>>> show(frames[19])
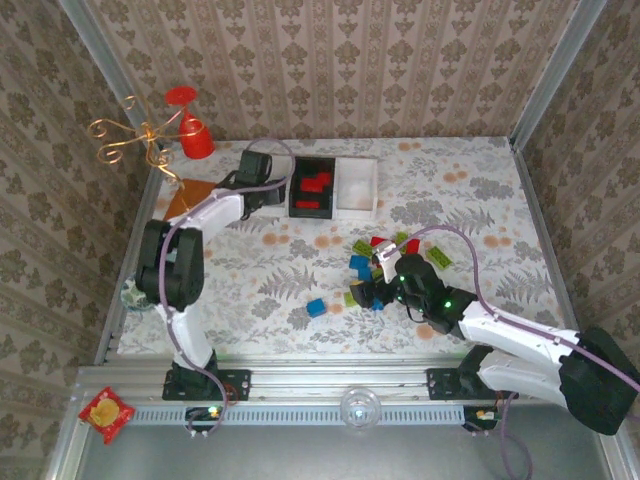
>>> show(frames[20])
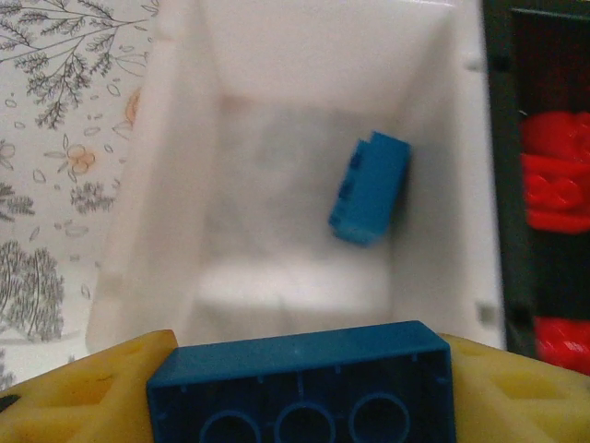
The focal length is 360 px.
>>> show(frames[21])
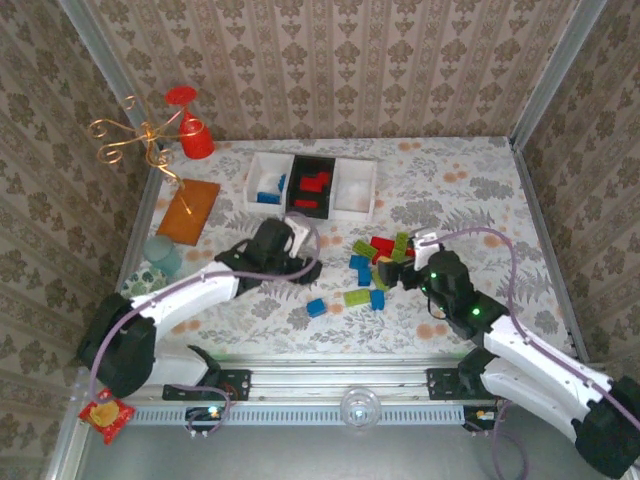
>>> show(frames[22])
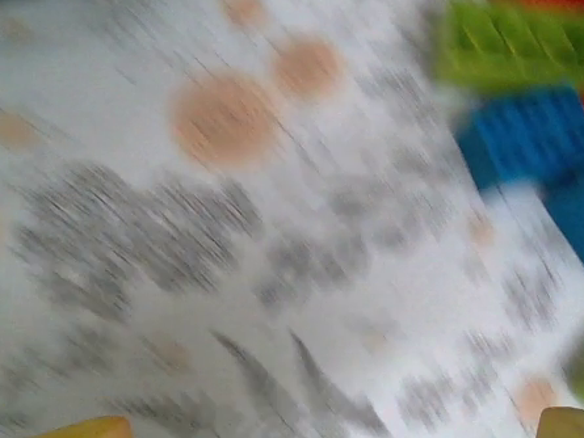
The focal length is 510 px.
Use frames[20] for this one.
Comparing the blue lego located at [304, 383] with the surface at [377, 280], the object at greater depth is the surface at [377, 280].
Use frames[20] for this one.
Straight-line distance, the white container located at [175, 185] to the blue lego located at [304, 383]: 103 mm.
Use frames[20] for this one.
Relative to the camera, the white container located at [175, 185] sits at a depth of 145 mm.
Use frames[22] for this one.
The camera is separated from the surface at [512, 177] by 190 mm.
